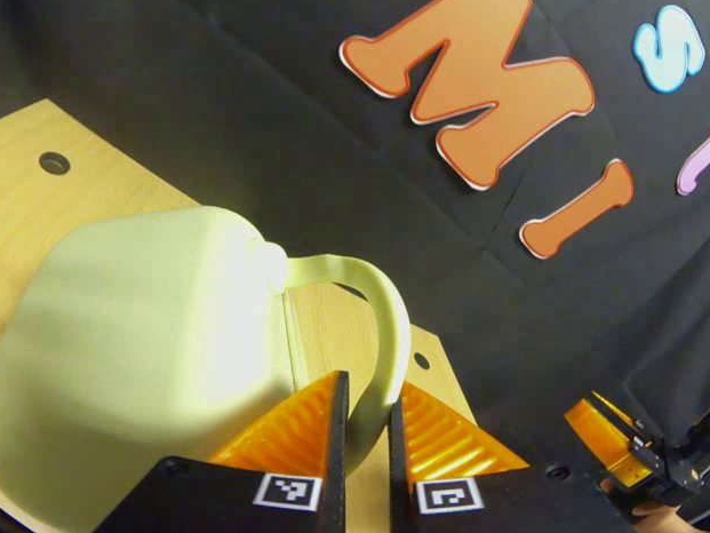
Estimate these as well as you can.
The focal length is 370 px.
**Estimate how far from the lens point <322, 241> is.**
Approximately 75.1 centimeters.

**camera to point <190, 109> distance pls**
Approximately 51.2 centimeters.

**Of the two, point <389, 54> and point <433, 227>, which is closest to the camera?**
Point <389, 54>.

